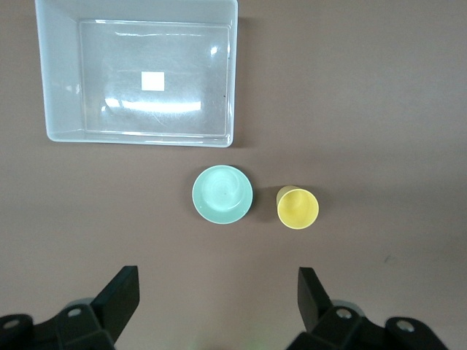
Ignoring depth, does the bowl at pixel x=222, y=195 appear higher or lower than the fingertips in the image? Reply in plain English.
The bowl at pixel x=222, y=195 is higher in the image.
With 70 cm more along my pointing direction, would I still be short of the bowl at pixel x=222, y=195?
No
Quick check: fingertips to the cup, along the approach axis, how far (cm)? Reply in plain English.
41.0 cm forward.
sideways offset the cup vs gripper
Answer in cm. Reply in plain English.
It's 13.6 cm to the right.
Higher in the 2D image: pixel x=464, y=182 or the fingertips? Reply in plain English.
Pixel x=464, y=182 is higher in the 2D image.
